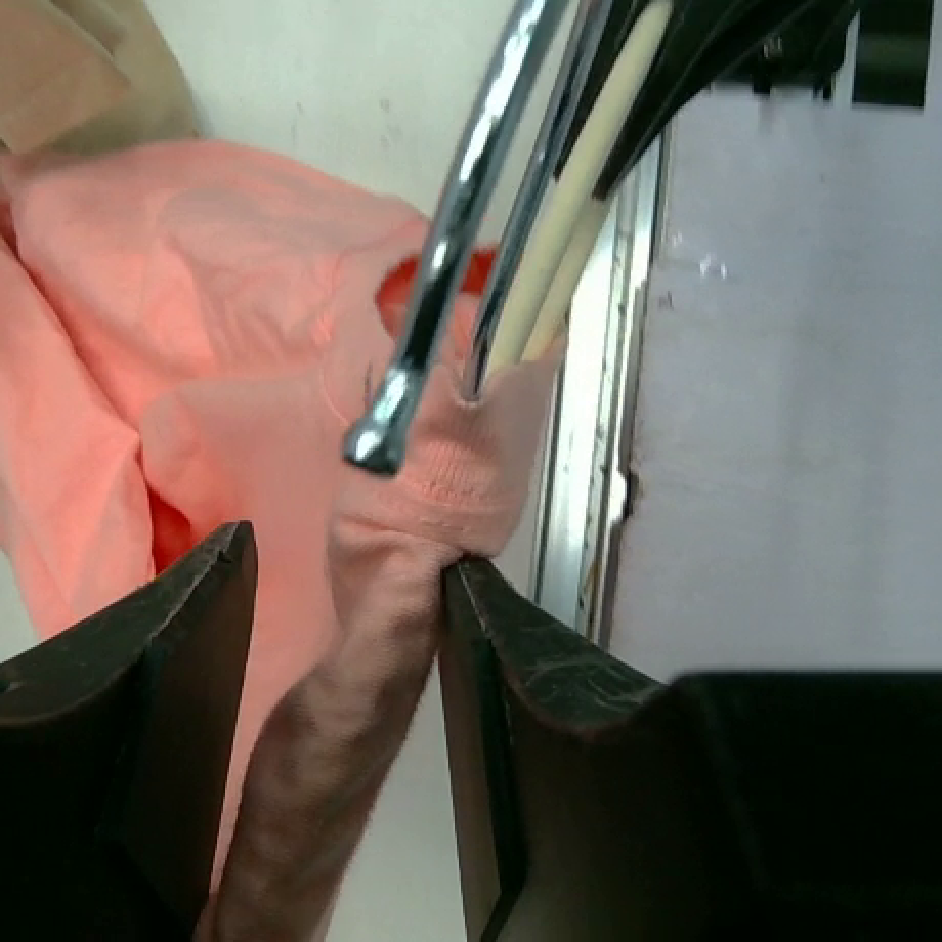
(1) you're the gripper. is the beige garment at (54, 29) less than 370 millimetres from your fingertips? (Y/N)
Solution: Y.
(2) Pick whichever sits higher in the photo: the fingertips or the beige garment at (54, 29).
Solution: The beige garment at (54, 29).
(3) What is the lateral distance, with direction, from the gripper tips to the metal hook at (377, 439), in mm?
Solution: right: 6
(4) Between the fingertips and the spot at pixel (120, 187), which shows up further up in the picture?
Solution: The spot at pixel (120, 187).
